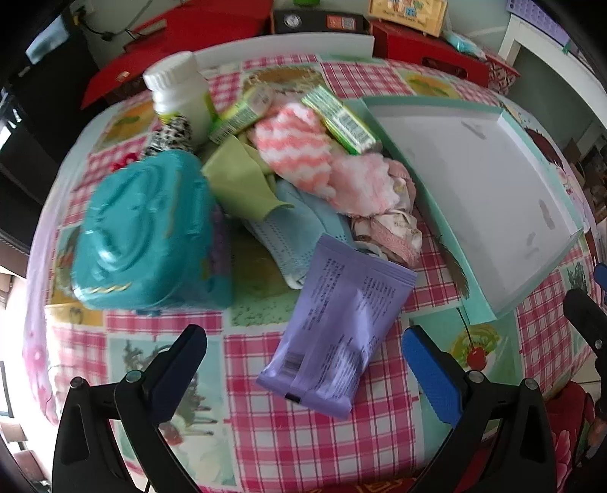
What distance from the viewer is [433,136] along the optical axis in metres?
0.206

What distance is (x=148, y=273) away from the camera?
0.075 meters

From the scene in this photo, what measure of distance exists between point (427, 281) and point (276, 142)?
0.149m

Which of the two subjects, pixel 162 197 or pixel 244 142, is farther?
pixel 244 142

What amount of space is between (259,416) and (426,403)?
0.115m

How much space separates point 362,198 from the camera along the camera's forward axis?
0.454 feet

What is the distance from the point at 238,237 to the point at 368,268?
9.9 centimetres

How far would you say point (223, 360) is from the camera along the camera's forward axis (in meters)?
0.143

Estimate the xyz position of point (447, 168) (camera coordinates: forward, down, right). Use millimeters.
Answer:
(189, -93, 147)

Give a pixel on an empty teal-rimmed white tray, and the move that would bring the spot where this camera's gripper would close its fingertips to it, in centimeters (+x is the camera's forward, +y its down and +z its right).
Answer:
(383, 110), offset (7.4, -19.9, 8.9)

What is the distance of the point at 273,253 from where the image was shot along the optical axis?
0.517ft

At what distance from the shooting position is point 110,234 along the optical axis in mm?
78

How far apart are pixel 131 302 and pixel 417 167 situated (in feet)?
0.776

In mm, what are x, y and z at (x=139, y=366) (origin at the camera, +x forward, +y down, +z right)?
(139, 84, -130)

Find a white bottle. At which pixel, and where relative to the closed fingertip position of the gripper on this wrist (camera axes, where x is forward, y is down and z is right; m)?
[178,94], offset (0.017, -0.184, -0.111)

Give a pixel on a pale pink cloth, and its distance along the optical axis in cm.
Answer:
(391, 227), 13.7 cm

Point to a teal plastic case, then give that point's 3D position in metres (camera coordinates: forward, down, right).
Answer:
(148, 235), at (0.079, -0.010, -0.062)

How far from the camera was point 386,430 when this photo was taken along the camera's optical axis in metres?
0.117

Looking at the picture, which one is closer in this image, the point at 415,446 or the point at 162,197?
the point at 162,197

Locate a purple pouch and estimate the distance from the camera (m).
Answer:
(338, 334), 0.128 m

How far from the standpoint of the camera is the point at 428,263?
161 mm

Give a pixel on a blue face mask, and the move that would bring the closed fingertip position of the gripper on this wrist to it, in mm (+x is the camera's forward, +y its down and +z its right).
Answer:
(288, 227), offset (20, -56, -9)

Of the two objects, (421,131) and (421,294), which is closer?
(421,294)
